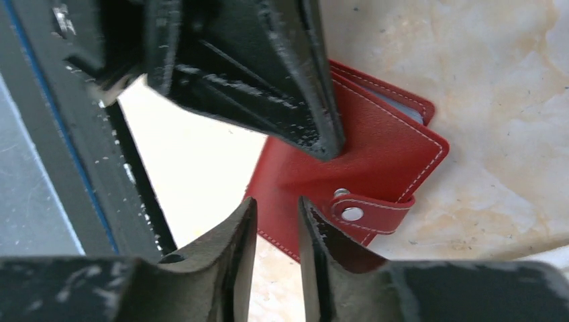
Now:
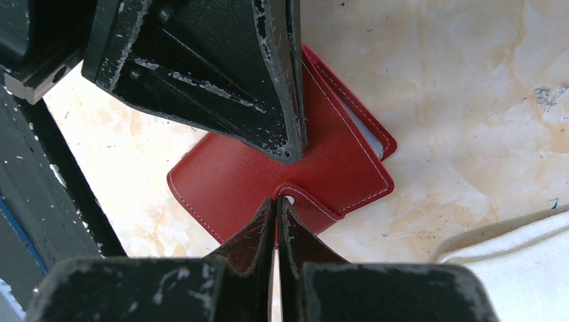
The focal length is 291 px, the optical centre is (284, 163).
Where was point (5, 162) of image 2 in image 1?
[96, 161]
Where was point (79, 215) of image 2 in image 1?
[143, 208]
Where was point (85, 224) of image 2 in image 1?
[147, 216]
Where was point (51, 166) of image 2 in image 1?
[125, 165]
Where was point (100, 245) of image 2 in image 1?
[157, 237]
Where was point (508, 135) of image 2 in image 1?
[550, 131]
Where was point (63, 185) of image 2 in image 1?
[133, 181]
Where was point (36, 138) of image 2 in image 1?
[117, 142]
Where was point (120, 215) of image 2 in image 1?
[173, 209]
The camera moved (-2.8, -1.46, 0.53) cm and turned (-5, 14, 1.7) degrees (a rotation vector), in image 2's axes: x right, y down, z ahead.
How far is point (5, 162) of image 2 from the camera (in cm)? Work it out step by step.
Match in image 1: (96, 161)
Lens distortion: small
Without the rotation = (96, 161) rotated by (5, -14, -1.7) degrees = (-28, 140)
Shift in x = -28 - 5 = -33 px
Pixels from centre = -28 - 284 = -312 px
Depth = (focal length · move right - pixels from centre · move ahead) / shift = (291 · (-2.8) - (-312) · 0.53) / (-33) = (-814.8 - (-165.36)) / (-33) = -649.44 / (-33) = 19.7 cm
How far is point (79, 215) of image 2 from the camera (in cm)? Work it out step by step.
Match in image 1: (143, 208)
Lens distortion: small
Without the rotation = (143, 208) rotated by (5, -14, -1.7) degrees = (45, 194)
Shift in x = 45 - 79 = -34 px
Pixels from centre = 45 - 284 = -239 px
Depth = (focal length · move right - pixels from centre · move ahead) / shift = (291 · (-2.8) - (-239) · 0.53) / (-34) = (-814.8 - (-126.67)) / (-34) = -688.13 / (-34) = 20.2 cm
